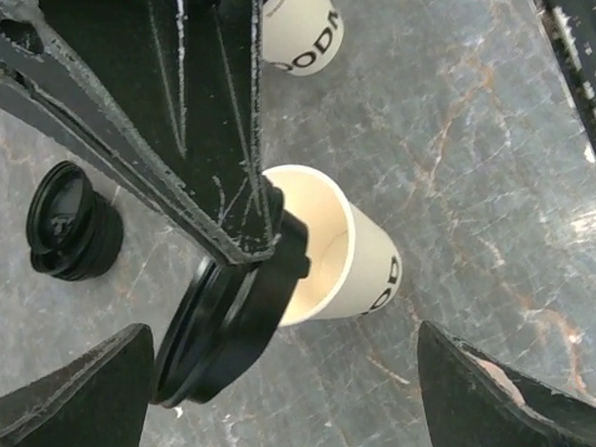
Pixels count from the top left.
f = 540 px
(1) How far do I need to slide sideways to line up with the cream paper cup at (349, 284), in mm?
Solution: right by 34
(2) Relative to the gripper, is the black lid at (236, 302) on the left? True or false?
Solution: true
(3) Estimate how much forward motion is left before the fingertips come level with the cream paper cup at (349, 284). In mm, please. Leave out the unit.
Solution: 93
(4) How far ahead of the fingertips, along the gripper's axis, is the black lid at (236, 302), in mm? Leave out the unit.
Solution: 12
